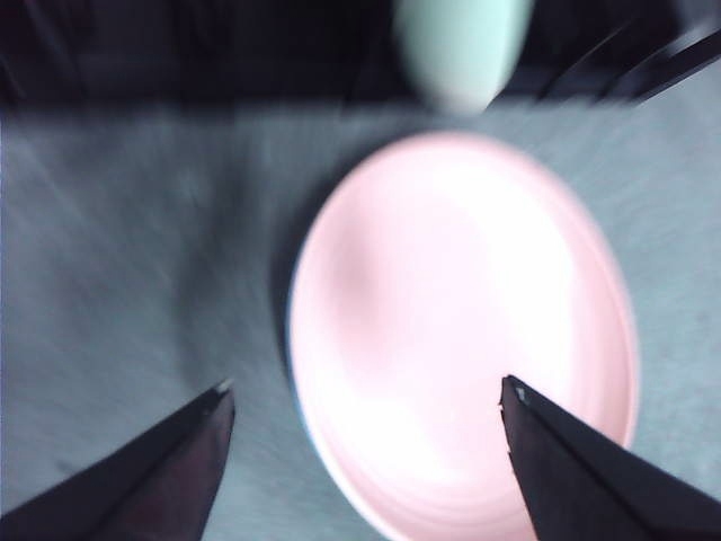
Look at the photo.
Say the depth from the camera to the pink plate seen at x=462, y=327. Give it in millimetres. 280 mm
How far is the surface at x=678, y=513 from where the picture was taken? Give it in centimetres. 7.0 cm
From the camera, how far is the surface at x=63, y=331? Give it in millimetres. 210 mm
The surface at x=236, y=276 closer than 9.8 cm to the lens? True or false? False
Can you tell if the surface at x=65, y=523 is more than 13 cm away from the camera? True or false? False
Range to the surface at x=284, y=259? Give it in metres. 0.254 m
